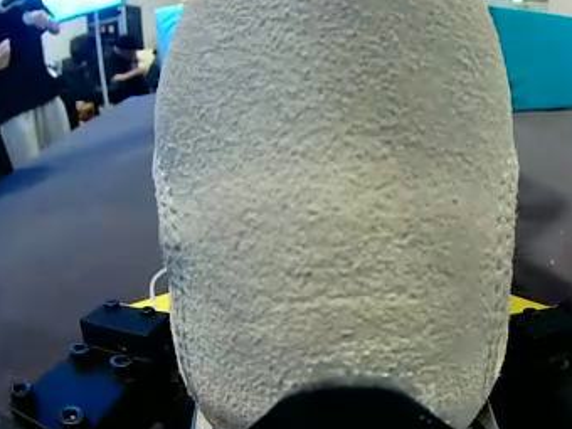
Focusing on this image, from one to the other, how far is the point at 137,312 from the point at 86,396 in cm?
3.7

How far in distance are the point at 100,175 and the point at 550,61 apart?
1.859 feet

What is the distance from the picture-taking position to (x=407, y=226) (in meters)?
0.048

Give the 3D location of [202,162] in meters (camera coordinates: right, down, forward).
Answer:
(-0.013, -0.008, 0.053)

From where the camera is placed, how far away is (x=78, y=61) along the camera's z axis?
2.960 m

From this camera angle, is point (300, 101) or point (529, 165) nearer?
point (300, 101)

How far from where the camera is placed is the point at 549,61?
0.340m

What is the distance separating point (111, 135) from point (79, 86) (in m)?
3.164

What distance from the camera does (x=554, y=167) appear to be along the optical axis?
227mm

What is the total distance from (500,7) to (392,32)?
41.2cm

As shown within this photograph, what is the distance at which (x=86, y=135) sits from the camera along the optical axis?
0.519 metres

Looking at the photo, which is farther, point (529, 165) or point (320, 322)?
point (529, 165)

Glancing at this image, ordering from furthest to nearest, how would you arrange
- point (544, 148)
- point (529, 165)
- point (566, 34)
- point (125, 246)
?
point (566, 34) → point (544, 148) → point (529, 165) → point (125, 246)

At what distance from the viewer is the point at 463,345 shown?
0.165ft

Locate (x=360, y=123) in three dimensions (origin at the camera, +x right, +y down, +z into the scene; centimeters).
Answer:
(1.0, -1.3, 4.7)

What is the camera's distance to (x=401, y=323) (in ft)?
0.162

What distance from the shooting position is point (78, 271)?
0.186 meters

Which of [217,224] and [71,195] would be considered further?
[71,195]

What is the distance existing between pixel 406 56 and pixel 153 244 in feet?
0.640

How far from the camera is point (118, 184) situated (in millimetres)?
304

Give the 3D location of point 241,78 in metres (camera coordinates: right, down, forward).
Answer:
(-0.007, -0.020, 0.049)

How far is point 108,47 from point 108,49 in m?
0.025

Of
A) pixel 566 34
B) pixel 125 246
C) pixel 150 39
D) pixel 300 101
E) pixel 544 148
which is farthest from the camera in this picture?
pixel 150 39
